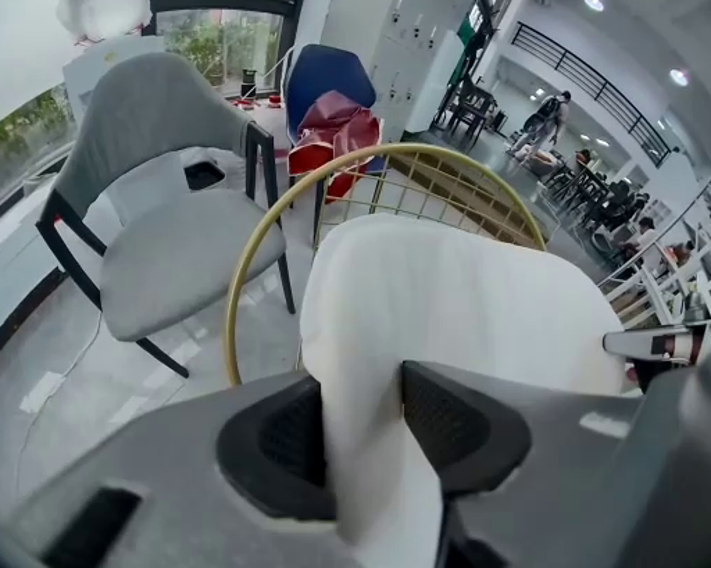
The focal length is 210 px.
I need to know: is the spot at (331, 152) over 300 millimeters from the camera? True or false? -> True
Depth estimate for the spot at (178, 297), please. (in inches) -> 12.7 inches
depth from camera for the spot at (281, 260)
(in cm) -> 61.6 centimeters
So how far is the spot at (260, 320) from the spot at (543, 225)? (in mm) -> 2590 millimeters
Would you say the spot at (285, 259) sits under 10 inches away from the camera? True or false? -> False
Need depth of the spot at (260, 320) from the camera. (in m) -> 0.777 meters
